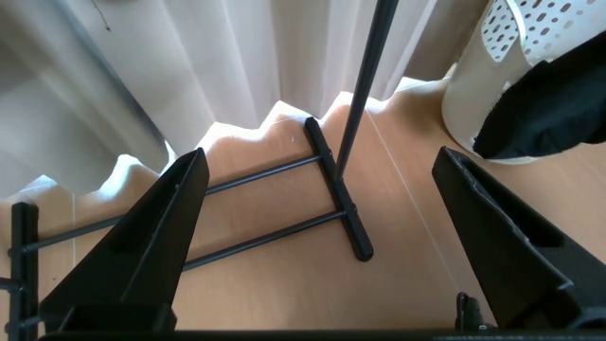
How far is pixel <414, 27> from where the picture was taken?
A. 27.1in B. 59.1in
A.

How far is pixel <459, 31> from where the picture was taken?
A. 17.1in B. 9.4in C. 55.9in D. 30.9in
D.

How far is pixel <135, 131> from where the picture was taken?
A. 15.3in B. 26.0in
B.

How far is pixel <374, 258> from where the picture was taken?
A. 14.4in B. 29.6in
B.

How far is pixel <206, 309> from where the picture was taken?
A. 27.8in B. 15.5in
A.

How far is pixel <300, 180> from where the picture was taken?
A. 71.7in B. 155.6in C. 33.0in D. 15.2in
C.

